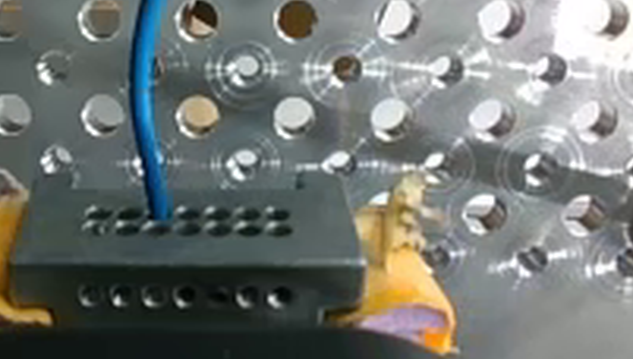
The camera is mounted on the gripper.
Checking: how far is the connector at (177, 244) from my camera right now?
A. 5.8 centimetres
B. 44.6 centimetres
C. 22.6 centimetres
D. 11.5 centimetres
D.
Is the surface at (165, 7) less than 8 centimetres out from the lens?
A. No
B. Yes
A.
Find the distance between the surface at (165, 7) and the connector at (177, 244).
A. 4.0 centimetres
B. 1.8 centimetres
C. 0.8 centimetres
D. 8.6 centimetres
D.
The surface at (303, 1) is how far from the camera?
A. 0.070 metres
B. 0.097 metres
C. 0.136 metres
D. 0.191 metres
D.
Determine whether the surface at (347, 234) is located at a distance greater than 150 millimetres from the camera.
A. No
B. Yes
A.
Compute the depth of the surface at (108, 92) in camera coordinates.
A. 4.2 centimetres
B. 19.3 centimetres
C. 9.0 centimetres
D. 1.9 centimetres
B.
